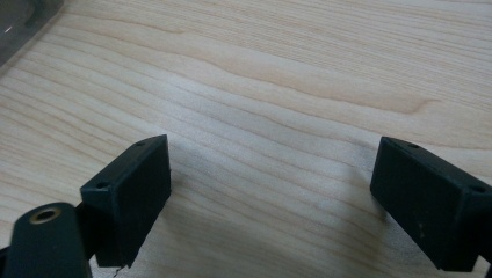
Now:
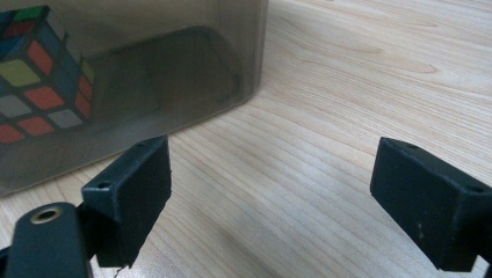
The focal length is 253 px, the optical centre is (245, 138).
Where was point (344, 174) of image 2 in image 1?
[61, 38]
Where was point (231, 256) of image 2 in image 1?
out of view
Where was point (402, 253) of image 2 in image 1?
[95, 85]
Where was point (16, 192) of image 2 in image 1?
out of view
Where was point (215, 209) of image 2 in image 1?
out of view
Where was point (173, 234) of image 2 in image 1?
out of view
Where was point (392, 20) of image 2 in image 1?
out of view
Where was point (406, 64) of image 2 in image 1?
out of view
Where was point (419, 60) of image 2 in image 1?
out of view
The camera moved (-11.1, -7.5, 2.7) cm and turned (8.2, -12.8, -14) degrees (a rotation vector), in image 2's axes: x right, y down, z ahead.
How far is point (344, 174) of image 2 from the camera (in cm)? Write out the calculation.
Same point in image 1: (61, 38)
Lens distortion: small
Without the rotation = (61, 38) rotated by (-8.2, 12.8, 14) degrees = (162, 58)
Shift in x = 162 - 344 = -182 px
Pixels from centre = 162 - 245 = -83 px
Depth = (focal length * move right - pixels from centre * move ahead) / shift = (253 * (-11.1) - (-83) * 2.7) / (-182) = (-2808.3 - (-224.1)) / (-182) = -2584.2 / (-182) = 14.2 cm
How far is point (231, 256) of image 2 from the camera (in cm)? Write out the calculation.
Same point in image 1: out of view, so can't triangulate
Estimated depth ≈ 11.9 cm
